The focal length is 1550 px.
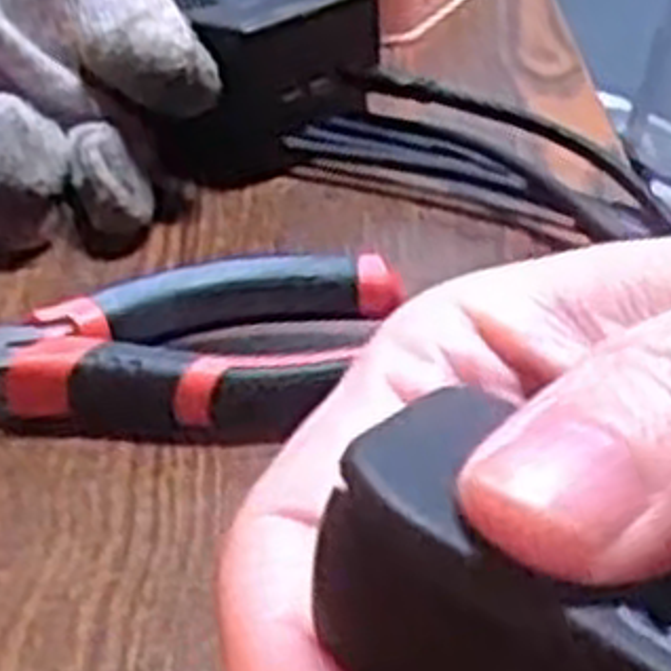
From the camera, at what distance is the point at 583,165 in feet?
1.552

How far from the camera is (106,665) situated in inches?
10.72

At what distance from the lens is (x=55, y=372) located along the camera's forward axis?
0.345 m

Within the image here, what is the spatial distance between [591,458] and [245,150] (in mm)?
387

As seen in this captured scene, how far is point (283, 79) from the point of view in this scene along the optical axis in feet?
1.610

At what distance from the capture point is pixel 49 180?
1.406 ft

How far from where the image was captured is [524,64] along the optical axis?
612mm

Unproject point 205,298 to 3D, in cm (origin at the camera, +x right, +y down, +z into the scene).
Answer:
(-3.1, -0.9, 37.6)

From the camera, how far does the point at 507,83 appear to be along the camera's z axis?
1.967 feet

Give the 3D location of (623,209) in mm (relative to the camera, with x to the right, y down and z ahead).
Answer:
(84, -36, 458)

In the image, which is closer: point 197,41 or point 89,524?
point 89,524

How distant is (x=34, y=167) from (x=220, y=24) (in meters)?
0.086

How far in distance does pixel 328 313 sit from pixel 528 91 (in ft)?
0.762

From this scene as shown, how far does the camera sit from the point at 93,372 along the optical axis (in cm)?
34.5

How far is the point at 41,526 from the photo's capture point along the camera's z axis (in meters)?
0.311

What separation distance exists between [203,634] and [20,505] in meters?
0.059

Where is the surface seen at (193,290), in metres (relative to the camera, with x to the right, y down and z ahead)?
(-0.034, -0.011, 0.376)

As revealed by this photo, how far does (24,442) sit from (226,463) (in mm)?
46

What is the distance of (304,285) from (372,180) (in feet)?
0.374
